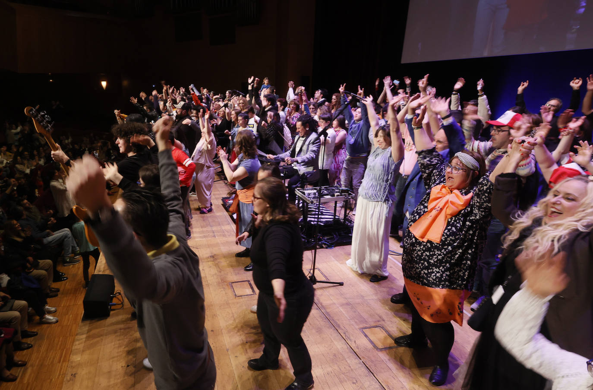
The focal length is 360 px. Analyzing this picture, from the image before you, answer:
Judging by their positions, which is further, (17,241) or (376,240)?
(17,241)

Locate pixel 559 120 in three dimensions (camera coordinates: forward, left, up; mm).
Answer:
(4035, -2937, 836)

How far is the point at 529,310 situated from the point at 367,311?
6.98ft

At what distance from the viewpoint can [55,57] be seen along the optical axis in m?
12.5

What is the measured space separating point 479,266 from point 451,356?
3.65 feet

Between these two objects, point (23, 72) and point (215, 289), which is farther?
point (23, 72)

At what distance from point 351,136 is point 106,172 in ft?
12.0

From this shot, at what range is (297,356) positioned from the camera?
2.24 meters

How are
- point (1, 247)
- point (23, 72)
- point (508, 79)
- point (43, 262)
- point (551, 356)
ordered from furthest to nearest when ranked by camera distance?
point (23, 72), point (508, 79), point (43, 262), point (1, 247), point (551, 356)

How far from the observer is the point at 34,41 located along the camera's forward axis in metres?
11.8

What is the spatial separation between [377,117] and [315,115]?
11.7 ft

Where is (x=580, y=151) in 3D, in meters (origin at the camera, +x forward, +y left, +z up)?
(2.65, -2.09, 0.32)

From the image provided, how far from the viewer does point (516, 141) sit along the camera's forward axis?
6.91 feet

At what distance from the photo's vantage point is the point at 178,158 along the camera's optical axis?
3801mm

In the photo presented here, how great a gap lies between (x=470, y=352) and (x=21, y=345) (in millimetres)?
4606

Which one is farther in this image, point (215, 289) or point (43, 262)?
point (43, 262)

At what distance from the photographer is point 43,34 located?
471 inches

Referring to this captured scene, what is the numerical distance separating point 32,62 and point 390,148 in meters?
13.2

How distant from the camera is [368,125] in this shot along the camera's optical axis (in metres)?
5.28

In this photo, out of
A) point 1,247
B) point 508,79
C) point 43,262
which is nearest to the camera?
point 1,247

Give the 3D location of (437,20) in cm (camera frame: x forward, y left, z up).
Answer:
(722, -282, 350)

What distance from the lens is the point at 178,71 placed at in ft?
50.8

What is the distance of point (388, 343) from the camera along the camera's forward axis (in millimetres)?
2914
